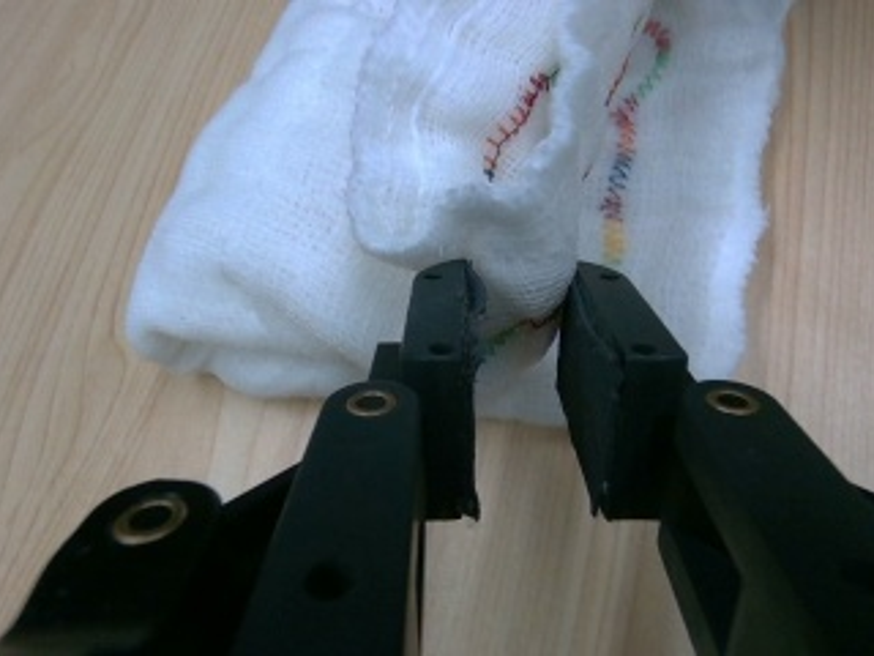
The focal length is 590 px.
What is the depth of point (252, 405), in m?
0.15
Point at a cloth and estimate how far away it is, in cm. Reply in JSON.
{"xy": [525, 138], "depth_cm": 9.2}
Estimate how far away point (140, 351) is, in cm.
13.9
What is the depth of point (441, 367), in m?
0.07
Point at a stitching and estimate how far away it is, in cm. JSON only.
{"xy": [542, 80], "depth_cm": 9.4}
